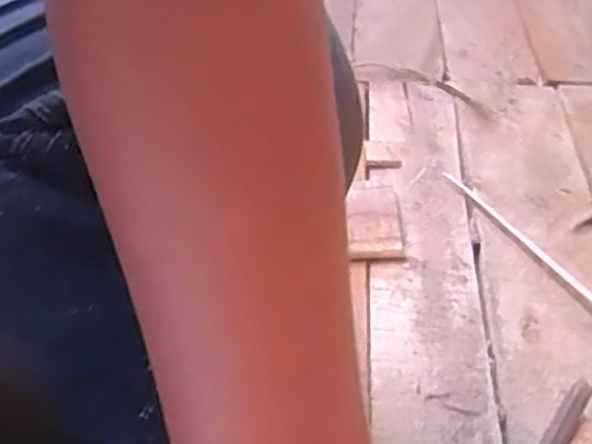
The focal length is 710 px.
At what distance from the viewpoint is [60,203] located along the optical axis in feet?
0.70

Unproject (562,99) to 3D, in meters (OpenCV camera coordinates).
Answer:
(0.236, -0.109, 0.623)

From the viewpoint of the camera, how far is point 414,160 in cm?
56.0

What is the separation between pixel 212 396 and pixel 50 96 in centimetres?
10.6

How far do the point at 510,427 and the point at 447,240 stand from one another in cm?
14.9

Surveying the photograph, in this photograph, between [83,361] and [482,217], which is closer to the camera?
[83,361]

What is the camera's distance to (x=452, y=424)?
388 mm

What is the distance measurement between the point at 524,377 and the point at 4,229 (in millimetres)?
307

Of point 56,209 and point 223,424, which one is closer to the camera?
point 223,424

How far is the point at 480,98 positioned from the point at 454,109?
29 millimetres

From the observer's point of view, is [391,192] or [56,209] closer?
[56,209]

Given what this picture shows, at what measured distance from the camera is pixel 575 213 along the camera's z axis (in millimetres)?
515

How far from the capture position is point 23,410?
0.21m

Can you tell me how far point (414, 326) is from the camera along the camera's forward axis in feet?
1.45

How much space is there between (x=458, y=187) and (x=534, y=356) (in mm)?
156

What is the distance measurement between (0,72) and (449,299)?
31.2 cm

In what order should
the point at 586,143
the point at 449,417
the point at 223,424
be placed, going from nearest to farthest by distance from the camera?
the point at 223,424
the point at 449,417
the point at 586,143

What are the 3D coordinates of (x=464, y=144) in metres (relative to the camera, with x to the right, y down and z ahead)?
(0.138, -0.063, 0.578)

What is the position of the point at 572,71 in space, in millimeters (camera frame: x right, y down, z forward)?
(264, -144, 670)

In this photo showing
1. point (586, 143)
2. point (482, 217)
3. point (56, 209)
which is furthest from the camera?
point (586, 143)

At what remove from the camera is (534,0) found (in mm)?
786

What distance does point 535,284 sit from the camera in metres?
0.46

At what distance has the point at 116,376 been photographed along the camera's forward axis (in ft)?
0.73
